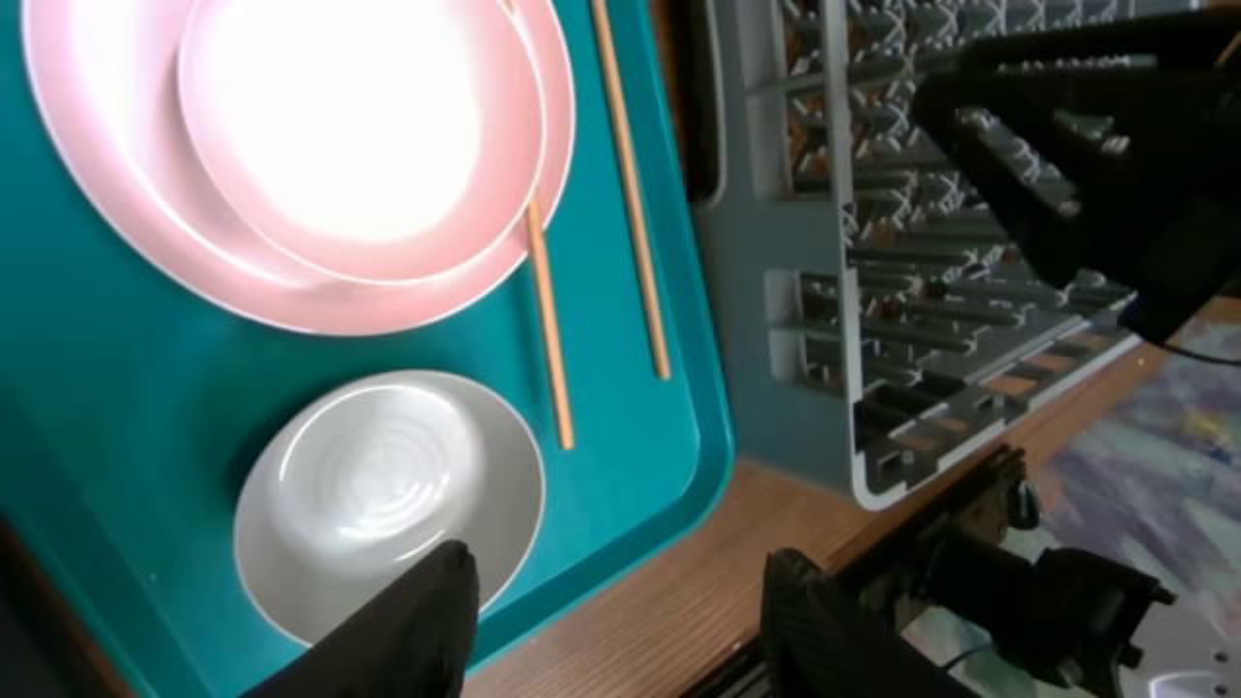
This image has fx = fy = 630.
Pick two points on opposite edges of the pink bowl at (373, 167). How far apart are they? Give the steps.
True size ~ 11.7 cm
Edge pixels: (192, 141), (543, 141)
Size in pixels = 543 - 192 = 351 px
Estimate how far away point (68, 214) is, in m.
0.216
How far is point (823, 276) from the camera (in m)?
0.305
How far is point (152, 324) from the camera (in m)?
0.234
